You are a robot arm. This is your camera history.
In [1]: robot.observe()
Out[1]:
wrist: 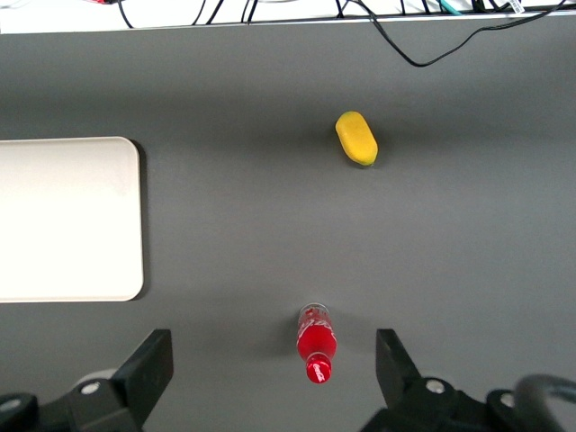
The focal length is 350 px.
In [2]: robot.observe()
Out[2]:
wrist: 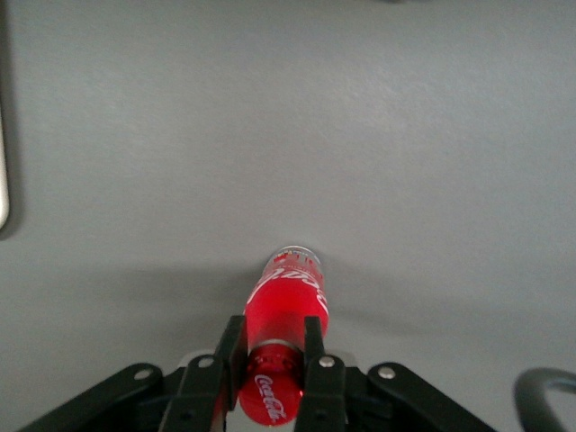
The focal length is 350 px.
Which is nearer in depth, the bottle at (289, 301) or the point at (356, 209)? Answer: the bottle at (289, 301)
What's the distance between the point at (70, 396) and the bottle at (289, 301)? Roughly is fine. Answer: 0.30m
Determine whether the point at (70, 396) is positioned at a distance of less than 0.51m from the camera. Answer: yes
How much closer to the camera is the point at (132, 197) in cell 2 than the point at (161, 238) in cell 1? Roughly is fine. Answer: 0.24m
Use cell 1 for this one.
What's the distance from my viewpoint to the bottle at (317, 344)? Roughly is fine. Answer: 0.41m
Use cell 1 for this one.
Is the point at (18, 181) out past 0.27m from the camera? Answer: yes
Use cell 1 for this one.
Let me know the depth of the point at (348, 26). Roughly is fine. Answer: 0.55m
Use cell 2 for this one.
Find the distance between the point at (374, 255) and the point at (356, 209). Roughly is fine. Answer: 0.05m
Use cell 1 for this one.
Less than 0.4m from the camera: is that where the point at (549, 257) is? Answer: no
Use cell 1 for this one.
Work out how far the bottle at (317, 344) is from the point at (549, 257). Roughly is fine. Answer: 0.41m
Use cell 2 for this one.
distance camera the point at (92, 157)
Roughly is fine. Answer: 0.32m
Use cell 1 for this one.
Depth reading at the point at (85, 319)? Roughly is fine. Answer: 0.57m
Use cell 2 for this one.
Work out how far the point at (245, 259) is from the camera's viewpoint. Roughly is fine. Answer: 0.32m
